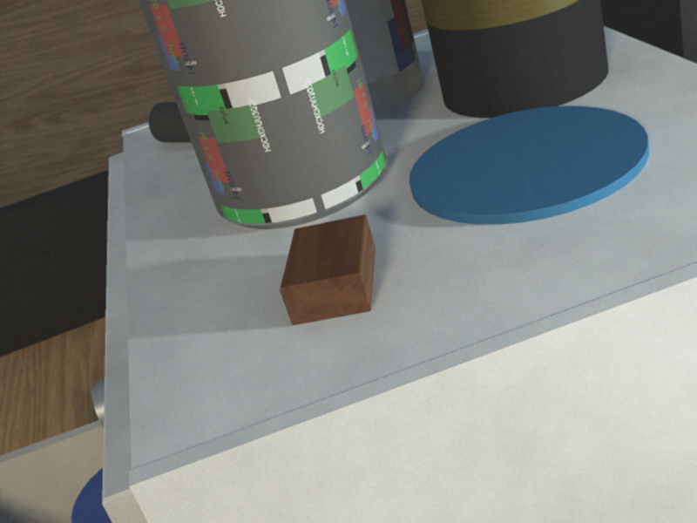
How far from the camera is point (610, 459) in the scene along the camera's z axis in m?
0.27

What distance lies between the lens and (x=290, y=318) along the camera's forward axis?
28.0 cm

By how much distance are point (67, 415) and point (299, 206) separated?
1.776 ft

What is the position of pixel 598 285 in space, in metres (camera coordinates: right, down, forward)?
(0.073, 0.007, 0.258)

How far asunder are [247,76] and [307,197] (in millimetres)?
51

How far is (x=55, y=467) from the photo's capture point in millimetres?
573

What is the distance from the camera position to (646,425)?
0.27 meters

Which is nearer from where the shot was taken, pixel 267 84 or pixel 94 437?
pixel 267 84

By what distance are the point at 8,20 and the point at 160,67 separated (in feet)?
1.54

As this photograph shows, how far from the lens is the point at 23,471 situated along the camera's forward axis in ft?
1.87

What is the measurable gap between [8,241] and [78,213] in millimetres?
73

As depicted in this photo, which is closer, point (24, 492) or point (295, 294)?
point (295, 294)

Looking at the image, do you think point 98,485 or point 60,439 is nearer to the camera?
point 98,485

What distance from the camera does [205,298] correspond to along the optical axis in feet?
1.03

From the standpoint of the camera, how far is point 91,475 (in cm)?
58.2

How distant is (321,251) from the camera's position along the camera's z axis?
0.29m

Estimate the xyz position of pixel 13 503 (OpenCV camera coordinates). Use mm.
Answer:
(-219, 158, 577)

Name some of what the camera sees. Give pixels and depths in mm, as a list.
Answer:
- block [329, 270]: 277 mm
